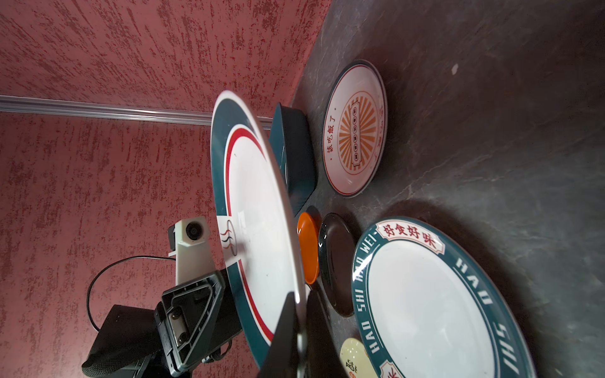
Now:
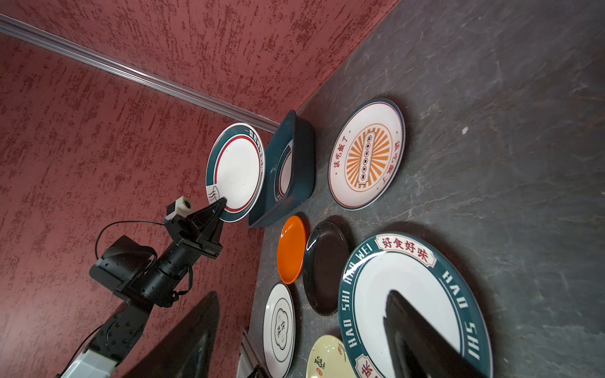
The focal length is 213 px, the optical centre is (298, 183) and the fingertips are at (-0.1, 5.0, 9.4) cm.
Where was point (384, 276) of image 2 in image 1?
[394, 268]
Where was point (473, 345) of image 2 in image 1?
[508, 354]
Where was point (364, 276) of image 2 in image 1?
[374, 270]
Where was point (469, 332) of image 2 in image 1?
[501, 337]
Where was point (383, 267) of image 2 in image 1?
[391, 258]
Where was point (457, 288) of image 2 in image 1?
[476, 279]
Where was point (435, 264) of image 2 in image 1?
[445, 250]
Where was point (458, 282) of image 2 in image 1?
[475, 272]
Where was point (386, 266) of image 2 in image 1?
[394, 256]
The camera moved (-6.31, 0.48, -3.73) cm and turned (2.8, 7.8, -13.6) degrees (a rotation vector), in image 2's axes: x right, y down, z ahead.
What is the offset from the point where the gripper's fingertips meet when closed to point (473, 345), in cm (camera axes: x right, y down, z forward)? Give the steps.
Match in image 1: (508, 354)
Lens distortion: small
Without the rotation = (508, 354) rotated by (-2.8, -7.8, 13.6) degrees = (423, 392)
Shift in x = 423 − 473 = -50 px
Pixels from centre = 423 − 298 = 125 px
Depth = (focal length × move right − pixels from centre × move ahead) ÷ shift = (213 × (-6.31) − 125 × (-3.73)) ÷ (-50) = (-1344.03 − (-466.25)) ÷ (-50) = -877.78 ÷ (-50) = 17.6 cm
Right of the camera ≈ 14.5 cm
Down from the camera ≈ 12.6 cm
Offset = (right, down, depth) − fingertips = (14.5, 12.6, 17.6) − (-0.1, 5.0, 9.4) = (14.6, 7.6, 8.2) cm
If I closed now, would that point be between the fingertips? no
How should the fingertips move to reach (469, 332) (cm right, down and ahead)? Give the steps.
Match in image 1: (501, 337)
Lens distortion: small
Without the rotation = (501, 337) rotated by (-2.8, -7.8, 13.6) degrees = (420, 375)
Shift in x = 420 − 469 = -49 px
Pixels from centre = 420 − 298 = 122 px
Depth = (focal length × move right − pixels from centre × move ahead) ÷ shift = (213 × (-6.31) − 122 × (-3.73)) ÷ (-49) = (-1344.03 − (-455.06)) ÷ (-49) = -888.97 ÷ (-49) = 18.1 cm
Right of the camera ≈ 14.6 cm
Down from the camera ≈ 11.9 cm
Offset = (right, down, depth) − fingertips = (14.6, 11.9, 18.1) − (-0.1, 5.0, 9.4) = (14.7, 6.9, 8.7) cm
If I closed now, would that point be between the fingertips? no
